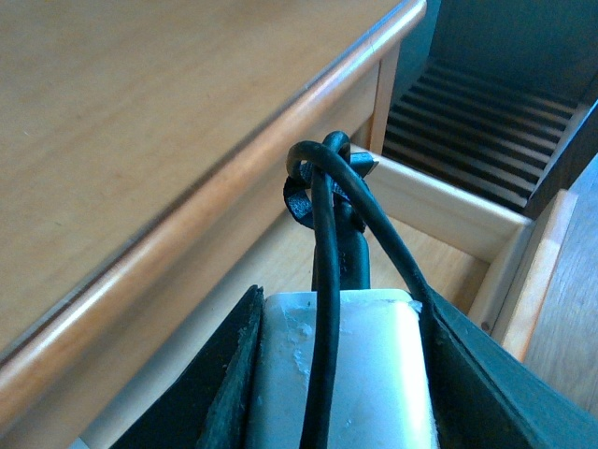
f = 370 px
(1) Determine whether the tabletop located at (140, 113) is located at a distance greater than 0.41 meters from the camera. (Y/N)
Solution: N
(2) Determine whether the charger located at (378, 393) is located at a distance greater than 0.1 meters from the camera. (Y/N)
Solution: N
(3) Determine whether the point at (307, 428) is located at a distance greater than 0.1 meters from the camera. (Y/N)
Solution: N
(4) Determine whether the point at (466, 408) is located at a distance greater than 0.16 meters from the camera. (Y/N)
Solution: N
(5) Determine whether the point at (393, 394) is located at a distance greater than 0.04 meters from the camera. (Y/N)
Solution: Y
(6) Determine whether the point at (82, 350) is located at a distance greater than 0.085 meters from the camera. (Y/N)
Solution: Y
